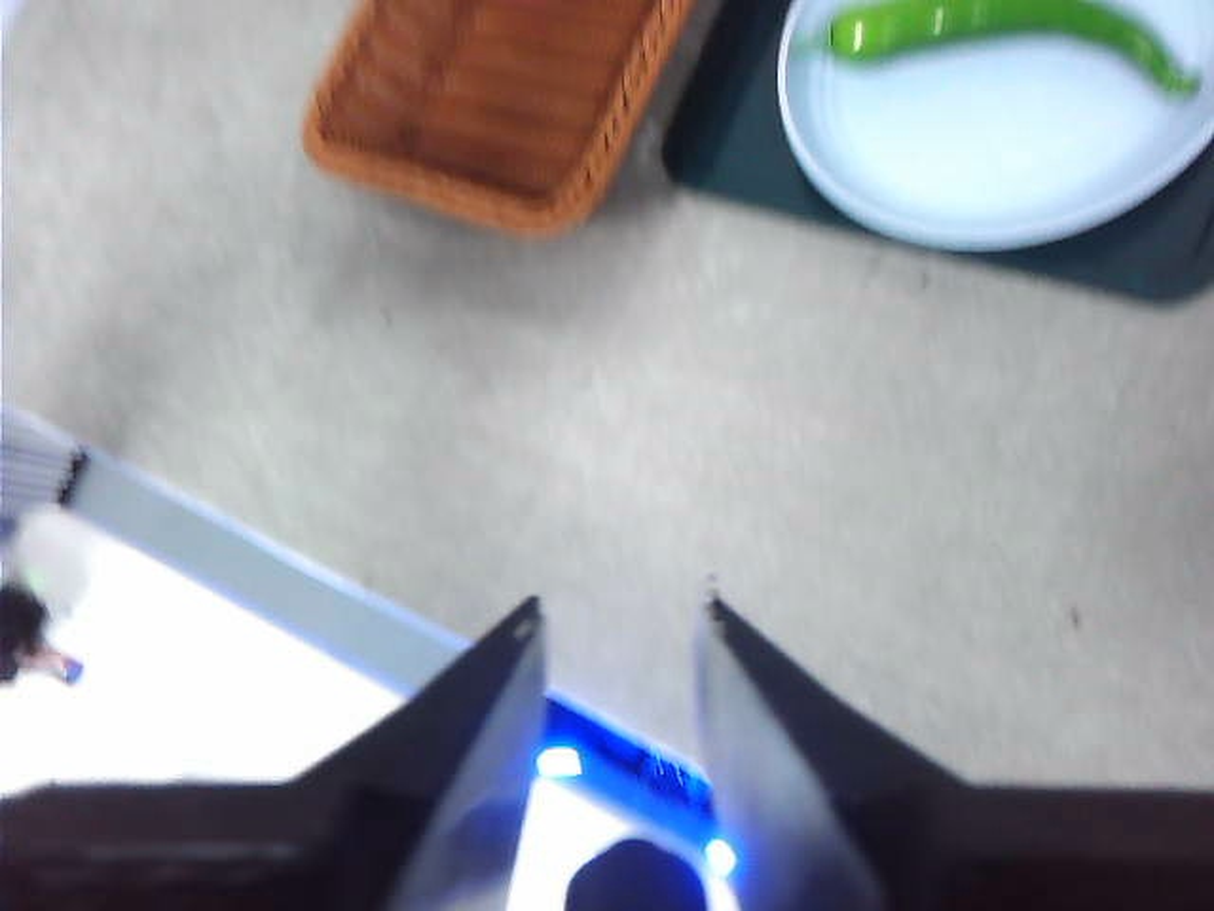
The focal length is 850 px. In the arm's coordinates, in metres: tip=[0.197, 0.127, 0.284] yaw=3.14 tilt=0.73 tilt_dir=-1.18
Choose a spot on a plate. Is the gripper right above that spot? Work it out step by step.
Plate: at (1017, 141)
Where the gripper would land: (812, 678)
Offset right in the image ≈ 0.108 m
Offset up in the image ≈ 0.238 m
Image right, in the arm's axes = (cos(yaw), sin(yaw)) = (cos(3.14), sin(3.14)) = (-1.000, 0.002)
Image up, in the arm's axes = (-sin(yaw), cos(yaw)) = (-0.002, -1.000)
Move = offset right * image right + offset up * image up = 0.108 * (-1.000, 0.002) + 0.238 * (-0.002, -1.000) = (-0.108, -0.238) m
Goal = tip + move = (0.197, 0.127) + (-0.108, -0.238) = (0.089, -0.111) m
Distance to move = sqrt((-0.108)^2 + (-0.238)^2) = 0.261 m
Lined up (within 0.02 m)? 0.261 >= 0.02, so no
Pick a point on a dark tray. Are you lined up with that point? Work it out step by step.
Dark tray: at (727, 147)
Where the gripper would land: (812, 678)
Offset right in the image ≈ -0.027 m
Offset up in the image ≈ 0.268 m
Image right, in the arm's axes = (cos(yaw), sin(yaw)) = (cos(3.14), sin(3.14)) = (-1.000, 0.002)
Image up, in the arm's axes = (-sin(yaw), cos(yaw)) = (-0.002, -1.000)
Move = offset right * image right + offset up * image up = -0.027 * (-1.000, 0.002) + 0.268 * (-0.002, -1.000) = (0.026, -0.268) m
Goal = tip + move = (0.197, 0.127) + (0.026, -0.268) = (0.223, -0.141) m
Distance to move = sqrt(0.026^2 + (-0.268)^2) = 0.269 m
Lined up (within 0.02 m)? 0.269 >= 0.02, so no
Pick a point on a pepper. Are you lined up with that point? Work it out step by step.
Pepper: at (882, 29)
Where the gripper would land: (812, 678)
Offset right in the image ≈ 0.054 m
Offset up in the image ≈ 0.299 m
Image right, in the arm's axes = (cos(yaw), sin(yaw)) = (cos(3.14), sin(3.14)) = (-1.000, 0.002)
Image up, in the arm's axes = (-sin(yaw), cos(yaw)) = (-0.002, -1.000)
Move = offset right * image right + offset up * image up = 0.054 * (-1.000, 0.002) + 0.299 * (-0.002, -1.000) = (-0.055, -0.299) m
Goal = tip + move = (0.197, 0.127) + (-0.055, -0.299) = (0.142, -0.172) m
Distance to move = sqrt((-0.055)^2 + (-0.299)^2) = 0.304 m
Lined up (within 0.02 m)? 0.304 >= 0.02, so no
